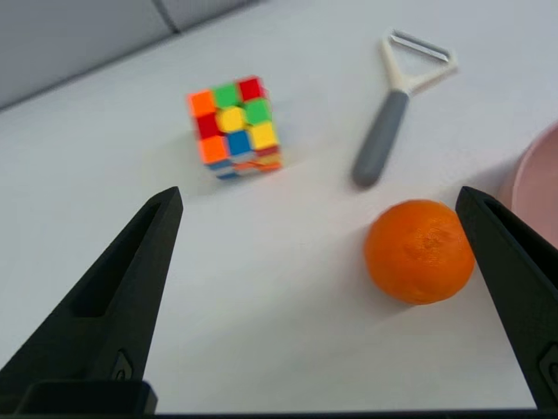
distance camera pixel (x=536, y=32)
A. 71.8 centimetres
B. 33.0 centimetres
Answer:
B
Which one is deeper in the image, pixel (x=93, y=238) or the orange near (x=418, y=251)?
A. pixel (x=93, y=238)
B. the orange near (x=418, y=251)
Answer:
A
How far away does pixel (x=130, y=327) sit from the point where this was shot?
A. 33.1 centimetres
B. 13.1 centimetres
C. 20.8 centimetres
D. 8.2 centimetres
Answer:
D
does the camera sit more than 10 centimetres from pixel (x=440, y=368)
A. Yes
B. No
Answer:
A
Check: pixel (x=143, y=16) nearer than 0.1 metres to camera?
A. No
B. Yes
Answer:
A
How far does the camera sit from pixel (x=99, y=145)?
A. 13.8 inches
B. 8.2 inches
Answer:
A
